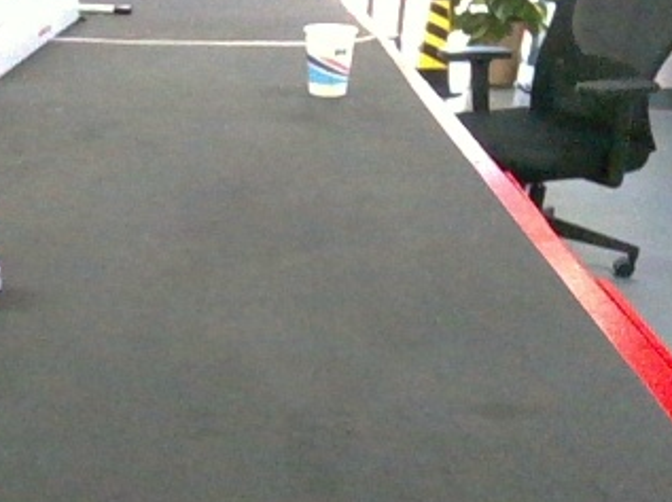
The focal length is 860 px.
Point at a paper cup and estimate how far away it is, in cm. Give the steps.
Pixel: (329, 58)
Opposite edges: (330, 24), (330, 98)
Apparent span = 98 - 24 = 74 px
Actual span ≈ 9.7 cm
Depth = focal length · actual span / apparent span = 860 · 9.7 / 74 = 112.7 cm
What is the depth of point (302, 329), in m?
0.614
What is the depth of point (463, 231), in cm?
78.3
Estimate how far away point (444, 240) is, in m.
0.767
